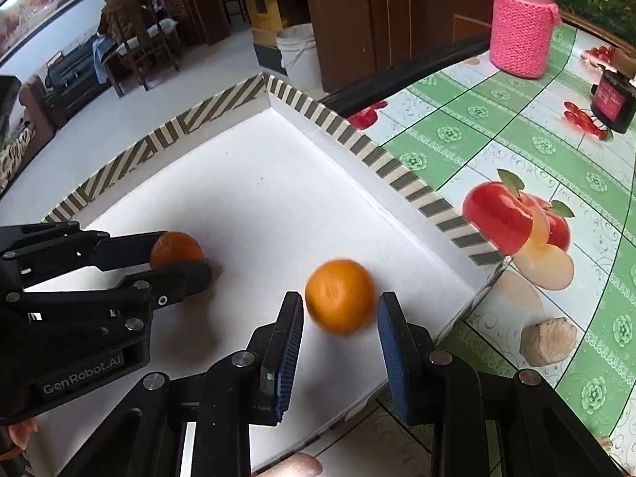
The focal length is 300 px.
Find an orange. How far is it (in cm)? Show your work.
Location: (339, 292)
Edge pixels: (329, 261), (352, 332)
Span in pixels = sqrt((352 - 329)^2 + (332 - 261)^2) = 75 px
True span: about 3.3 cm
Depth = focal length * true span / span in pixels = 300 * 3.3 / 75 = 13.2 cm
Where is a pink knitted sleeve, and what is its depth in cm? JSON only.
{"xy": [523, 26], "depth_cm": 22.5}
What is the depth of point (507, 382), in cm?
6.7
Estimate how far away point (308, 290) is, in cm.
13.1
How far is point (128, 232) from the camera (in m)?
0.184
